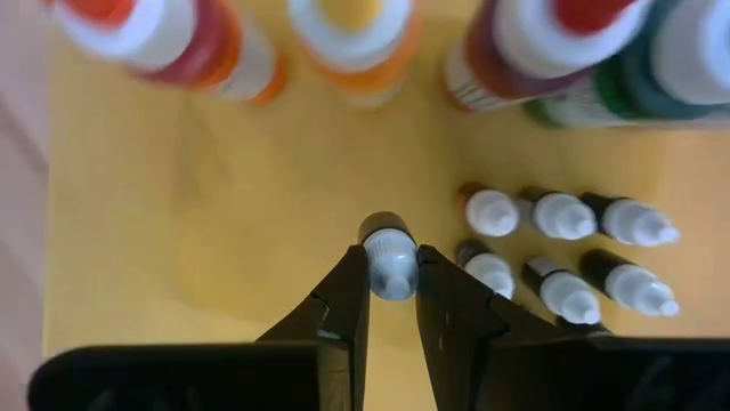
does the small white-capped food coloring bottle at (390, 265) sit closer to the lens than the spot at pixel (87, 210) does
True or false? If it isn't there, say "none". true
What distance separates the spot at pixel (94, 121) from the spot at pixel (468, 75)? (Unit: centimetres) 18.1cm
How far into the scene is the spot at pixel (145, 257), counting from the camera? (Unit: centimetres) 19.7cm
